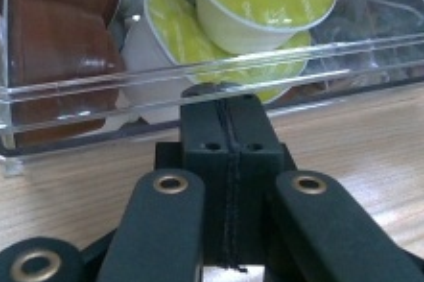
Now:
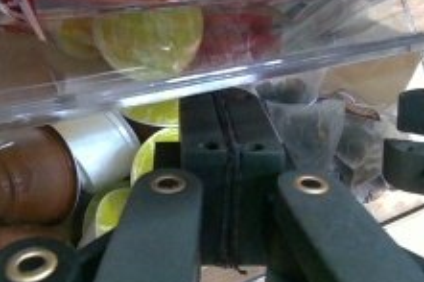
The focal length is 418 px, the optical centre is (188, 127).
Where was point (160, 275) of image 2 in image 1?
on the gripper
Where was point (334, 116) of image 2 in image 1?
out of view
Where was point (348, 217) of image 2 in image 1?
on the gripper
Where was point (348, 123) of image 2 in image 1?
out of view
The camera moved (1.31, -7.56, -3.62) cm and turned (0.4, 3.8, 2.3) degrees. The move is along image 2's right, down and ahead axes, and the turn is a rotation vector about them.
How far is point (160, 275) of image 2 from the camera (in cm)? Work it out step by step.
Same point in image 1: it moves with the camera, so can't triangulate
Depth ≈ 5.5 cm
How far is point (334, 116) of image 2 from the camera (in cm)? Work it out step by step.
Same point in image 1: out of view, so can't triangulate
Depth ≈ 21.8 cm
